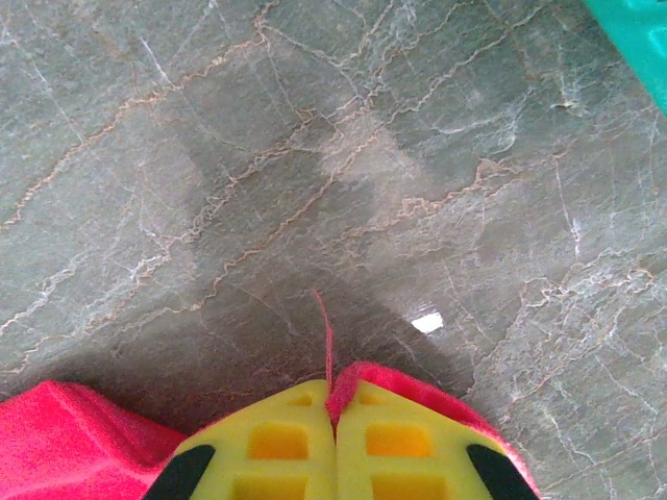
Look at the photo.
the spot at (337, 142) distance to camera	11 cm
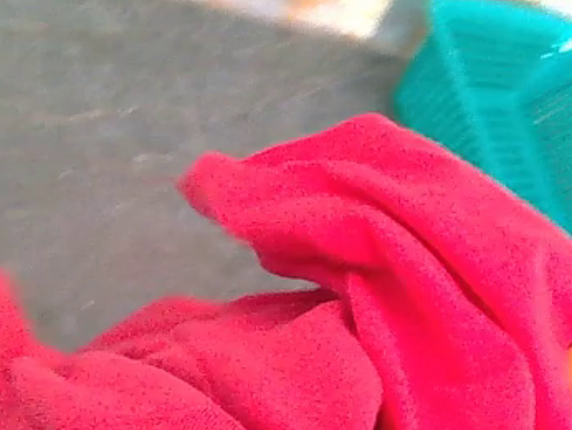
the spot at (43, 139) distance to camera	45 cm
